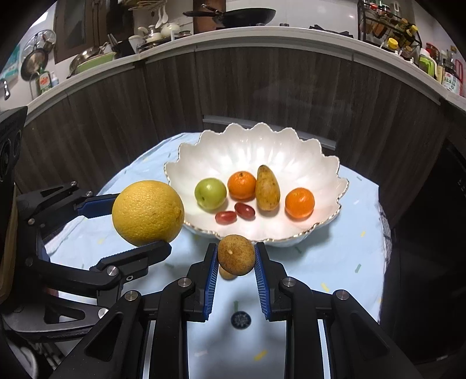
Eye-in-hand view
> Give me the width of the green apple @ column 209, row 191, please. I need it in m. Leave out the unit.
0.046
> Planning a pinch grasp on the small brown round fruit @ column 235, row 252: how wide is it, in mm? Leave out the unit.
23
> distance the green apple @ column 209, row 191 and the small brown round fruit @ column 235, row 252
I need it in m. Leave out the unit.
0.158
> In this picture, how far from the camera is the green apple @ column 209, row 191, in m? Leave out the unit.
0.252
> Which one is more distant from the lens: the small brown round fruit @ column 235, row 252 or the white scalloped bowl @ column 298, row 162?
white scalloped bowl
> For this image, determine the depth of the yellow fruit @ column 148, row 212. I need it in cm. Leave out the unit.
10.7
